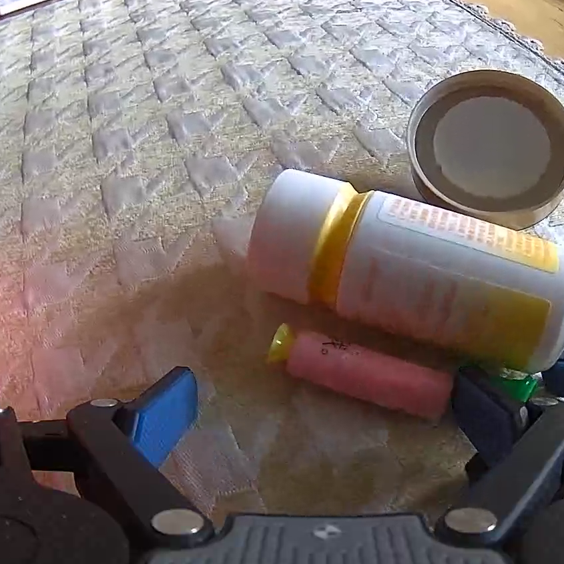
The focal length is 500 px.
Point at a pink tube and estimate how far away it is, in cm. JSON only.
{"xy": [371, 378], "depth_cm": 15.3}
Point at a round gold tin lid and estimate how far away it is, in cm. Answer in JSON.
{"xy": [494, 145], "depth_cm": 20.6}
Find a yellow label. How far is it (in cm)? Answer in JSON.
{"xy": [418, 271], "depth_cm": 14.7}
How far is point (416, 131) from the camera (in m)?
0.216
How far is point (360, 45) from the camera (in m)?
0.324
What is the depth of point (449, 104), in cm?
21.7
